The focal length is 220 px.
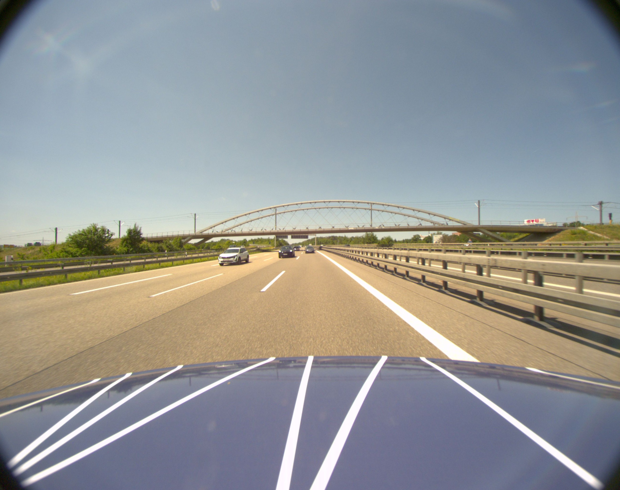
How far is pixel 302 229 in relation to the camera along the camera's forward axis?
63.0 m

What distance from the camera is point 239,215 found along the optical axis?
66.8 metres

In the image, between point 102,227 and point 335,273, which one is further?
point 102,227

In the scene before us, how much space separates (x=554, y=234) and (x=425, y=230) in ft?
98.0

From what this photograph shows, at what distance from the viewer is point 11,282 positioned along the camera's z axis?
10.3 metres

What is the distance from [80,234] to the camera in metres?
33.6

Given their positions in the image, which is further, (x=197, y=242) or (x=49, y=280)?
(x=197, y=242)

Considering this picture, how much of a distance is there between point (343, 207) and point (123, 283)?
65.1 m

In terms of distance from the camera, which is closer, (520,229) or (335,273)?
(335,273)

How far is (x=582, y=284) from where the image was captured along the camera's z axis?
118 inches

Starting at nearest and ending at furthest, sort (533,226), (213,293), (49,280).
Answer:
1. (213,293)
2. (49,280)
3. (533,226)

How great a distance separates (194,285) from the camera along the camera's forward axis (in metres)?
10.1

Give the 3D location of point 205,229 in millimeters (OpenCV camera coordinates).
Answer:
(-33002, -5701, 68225)

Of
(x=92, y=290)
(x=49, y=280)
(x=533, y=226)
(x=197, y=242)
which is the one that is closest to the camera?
(x=92, y=290)

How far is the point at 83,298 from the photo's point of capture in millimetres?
8318

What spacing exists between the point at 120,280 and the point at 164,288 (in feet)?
21.4

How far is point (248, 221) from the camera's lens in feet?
253

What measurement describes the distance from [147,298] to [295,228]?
57.0 metres

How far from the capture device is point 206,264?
23.5 m

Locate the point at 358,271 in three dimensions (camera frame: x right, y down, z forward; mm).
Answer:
(2768, 1397, 12849)

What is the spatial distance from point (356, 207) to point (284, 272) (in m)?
61.2

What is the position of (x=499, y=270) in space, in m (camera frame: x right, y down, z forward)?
(3.77, 0.46, 4.35)

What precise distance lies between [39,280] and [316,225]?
55.9m
